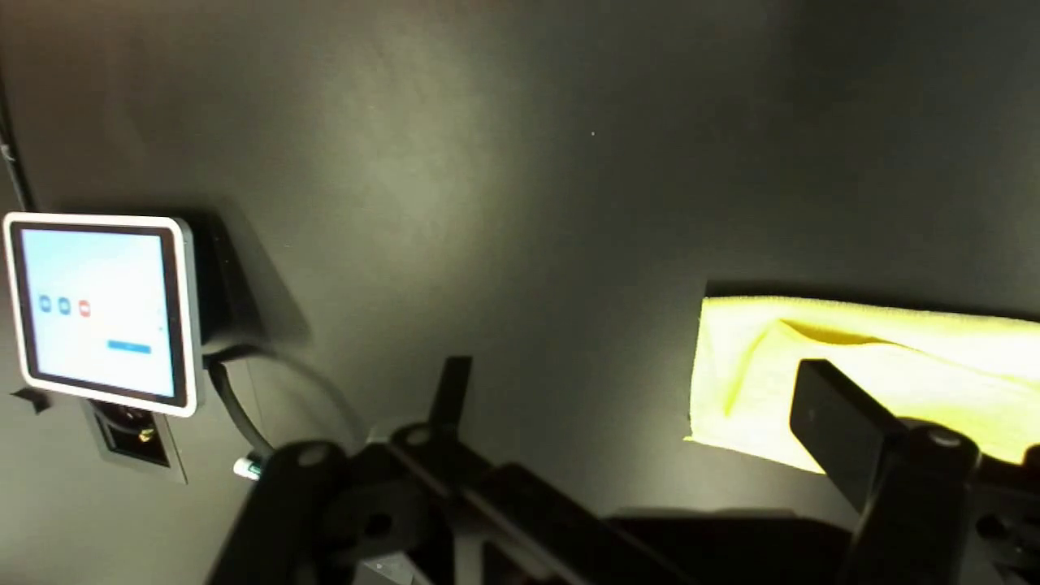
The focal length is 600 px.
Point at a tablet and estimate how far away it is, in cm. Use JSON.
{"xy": [97, 313], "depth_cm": 62.4}
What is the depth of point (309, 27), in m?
0.458
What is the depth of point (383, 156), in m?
0.478
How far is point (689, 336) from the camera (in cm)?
43.9
